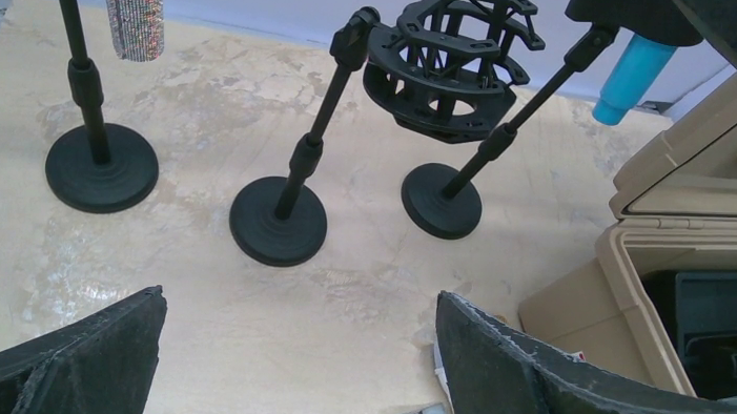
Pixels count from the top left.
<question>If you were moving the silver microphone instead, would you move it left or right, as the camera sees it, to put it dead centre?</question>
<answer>Right.</answer>
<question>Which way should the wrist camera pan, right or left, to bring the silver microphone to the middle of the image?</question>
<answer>Left.</answer>
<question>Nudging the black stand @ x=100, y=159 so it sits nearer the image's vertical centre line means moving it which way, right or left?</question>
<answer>Right.</answer>
